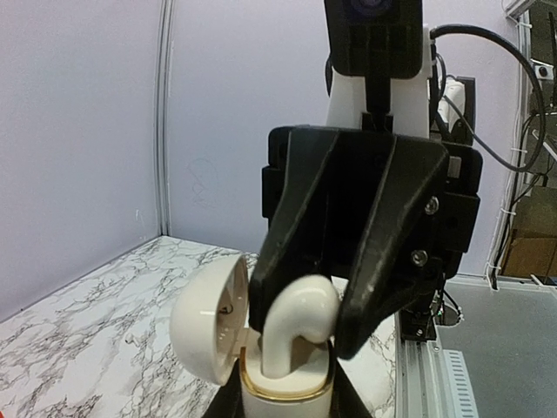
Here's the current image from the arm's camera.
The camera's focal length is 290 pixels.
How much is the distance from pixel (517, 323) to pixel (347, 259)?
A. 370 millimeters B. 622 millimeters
B.
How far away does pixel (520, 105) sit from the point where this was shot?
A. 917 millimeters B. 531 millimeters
B.
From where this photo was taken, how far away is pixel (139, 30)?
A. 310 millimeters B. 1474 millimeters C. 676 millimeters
C.
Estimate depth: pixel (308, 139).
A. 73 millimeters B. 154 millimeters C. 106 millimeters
C.
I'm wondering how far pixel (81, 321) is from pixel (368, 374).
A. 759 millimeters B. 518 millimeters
B.
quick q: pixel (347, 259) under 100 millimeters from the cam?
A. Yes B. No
B.
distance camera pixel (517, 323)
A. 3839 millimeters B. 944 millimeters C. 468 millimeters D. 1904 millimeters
C.
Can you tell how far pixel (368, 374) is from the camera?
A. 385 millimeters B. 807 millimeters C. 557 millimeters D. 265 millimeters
A.
